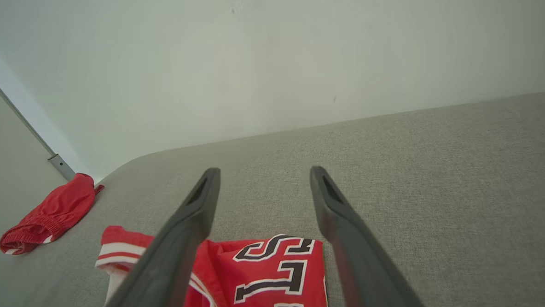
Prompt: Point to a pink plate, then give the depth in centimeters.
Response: not found

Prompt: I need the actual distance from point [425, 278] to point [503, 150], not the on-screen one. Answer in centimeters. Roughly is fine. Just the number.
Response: 16

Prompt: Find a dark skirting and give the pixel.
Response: not visible

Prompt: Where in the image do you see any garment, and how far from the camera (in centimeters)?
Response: [273, 271], 17cm

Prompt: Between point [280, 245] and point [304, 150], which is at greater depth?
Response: point [304, 150]

